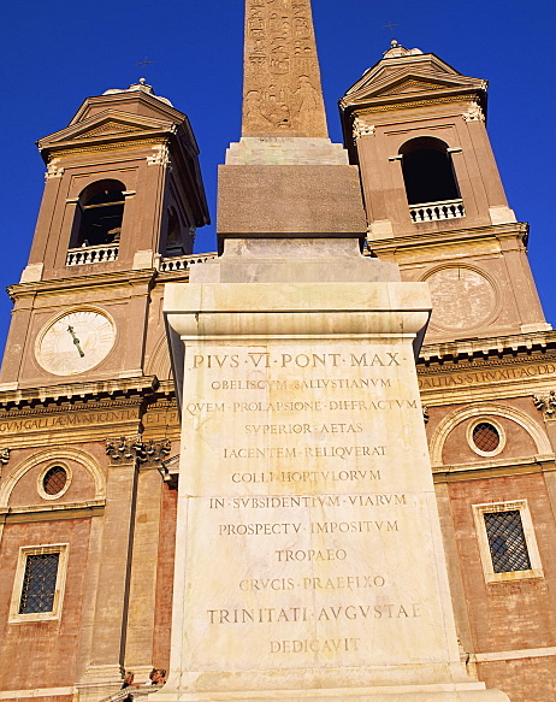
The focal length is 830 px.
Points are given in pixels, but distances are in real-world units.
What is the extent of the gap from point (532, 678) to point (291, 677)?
1556 centimetres

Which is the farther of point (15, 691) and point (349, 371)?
point (15, 691)

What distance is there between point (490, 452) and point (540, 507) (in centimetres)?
179

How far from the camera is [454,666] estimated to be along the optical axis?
4703mm

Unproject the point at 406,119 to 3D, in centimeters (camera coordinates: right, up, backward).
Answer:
(434, 782, -2741)

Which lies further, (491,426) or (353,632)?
(491,426)

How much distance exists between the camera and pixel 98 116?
29454 mm

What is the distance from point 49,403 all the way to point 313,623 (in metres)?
19.3

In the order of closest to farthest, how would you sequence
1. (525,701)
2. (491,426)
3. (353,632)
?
(353,632) → (525,701) → (491,426)

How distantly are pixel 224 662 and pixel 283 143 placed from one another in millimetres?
4739

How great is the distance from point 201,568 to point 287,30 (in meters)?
6.63

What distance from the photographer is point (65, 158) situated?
28877 millimetres

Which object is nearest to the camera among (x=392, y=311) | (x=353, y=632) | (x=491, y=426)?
(x=353, y=632)

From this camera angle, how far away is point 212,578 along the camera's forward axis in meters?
4.90

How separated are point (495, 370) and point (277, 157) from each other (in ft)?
51.2

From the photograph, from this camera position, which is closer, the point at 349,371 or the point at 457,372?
the point at 349,371

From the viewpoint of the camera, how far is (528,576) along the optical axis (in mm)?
19382

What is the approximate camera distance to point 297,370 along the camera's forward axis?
5603mm

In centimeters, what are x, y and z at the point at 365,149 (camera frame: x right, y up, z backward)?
(288, 665, -2690)

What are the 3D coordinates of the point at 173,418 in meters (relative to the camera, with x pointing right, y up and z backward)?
(-2.79, -1.77, -22.70)

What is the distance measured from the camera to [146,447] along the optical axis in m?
22.2

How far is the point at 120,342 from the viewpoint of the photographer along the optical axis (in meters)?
24.3

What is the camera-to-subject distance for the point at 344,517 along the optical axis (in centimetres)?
510
